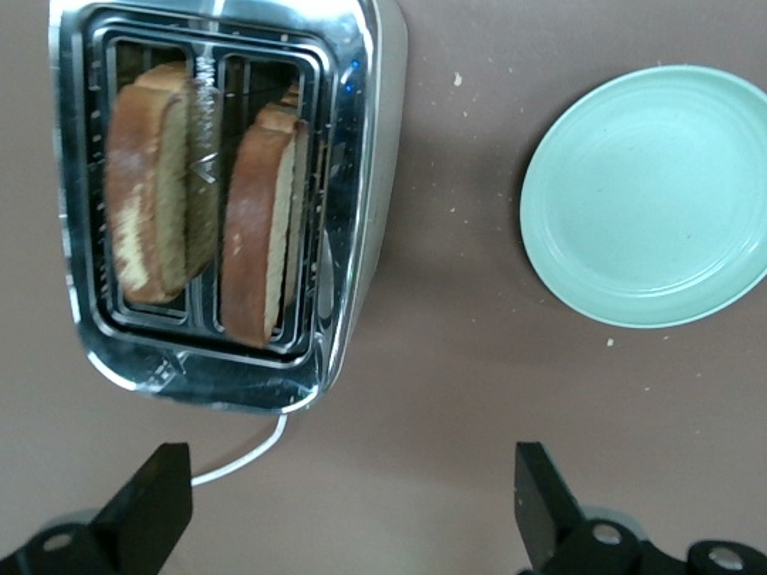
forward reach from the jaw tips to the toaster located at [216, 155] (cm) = 10.5
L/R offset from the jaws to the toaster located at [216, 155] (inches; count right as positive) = -2.8
